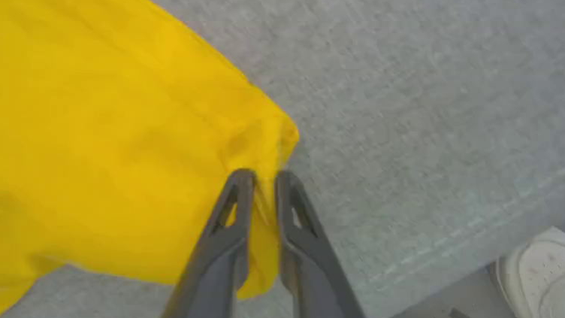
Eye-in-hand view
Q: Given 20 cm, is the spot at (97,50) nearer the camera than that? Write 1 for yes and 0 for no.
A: 1
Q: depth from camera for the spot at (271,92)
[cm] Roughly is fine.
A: 13 cm
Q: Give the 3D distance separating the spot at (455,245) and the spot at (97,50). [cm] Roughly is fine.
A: 14 cm
